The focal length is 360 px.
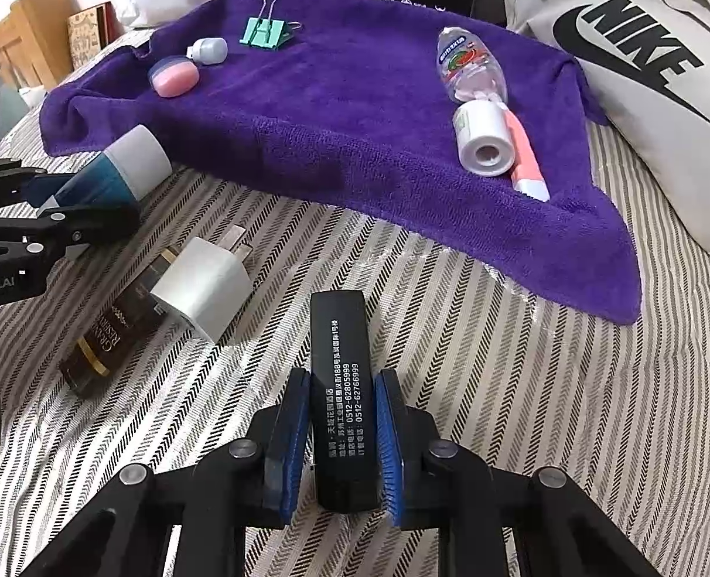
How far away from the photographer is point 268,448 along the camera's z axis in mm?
76

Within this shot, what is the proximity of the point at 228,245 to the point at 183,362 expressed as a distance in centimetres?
5.1

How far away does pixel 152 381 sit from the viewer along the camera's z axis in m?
0.121

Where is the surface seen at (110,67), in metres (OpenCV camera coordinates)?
(-0.183, -0.168, 0.187)

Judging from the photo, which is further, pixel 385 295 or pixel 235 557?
pixel 385 295

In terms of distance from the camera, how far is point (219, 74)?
0.717ft

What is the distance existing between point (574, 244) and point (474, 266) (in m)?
0.045

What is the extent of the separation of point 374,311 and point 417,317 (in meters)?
0.017

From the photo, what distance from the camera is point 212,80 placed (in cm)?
21.4

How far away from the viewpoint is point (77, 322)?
13.1 centimetres

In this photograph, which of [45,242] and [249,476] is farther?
[45,242]

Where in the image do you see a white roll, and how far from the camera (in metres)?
(482,139), 0.149 metres

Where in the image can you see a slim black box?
(336, 324)

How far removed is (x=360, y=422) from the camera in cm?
10.7

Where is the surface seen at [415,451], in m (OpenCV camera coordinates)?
(0.014, 0.037, 0.076)

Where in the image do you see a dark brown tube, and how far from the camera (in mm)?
(113, 335), 120 mm

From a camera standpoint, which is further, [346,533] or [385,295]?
[385,295]

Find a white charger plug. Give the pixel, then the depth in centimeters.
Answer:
[204, 289], 11.4 centimeters

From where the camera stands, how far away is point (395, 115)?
0.190 metres

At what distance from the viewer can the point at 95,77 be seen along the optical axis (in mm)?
180

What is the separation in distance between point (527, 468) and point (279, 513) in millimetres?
92
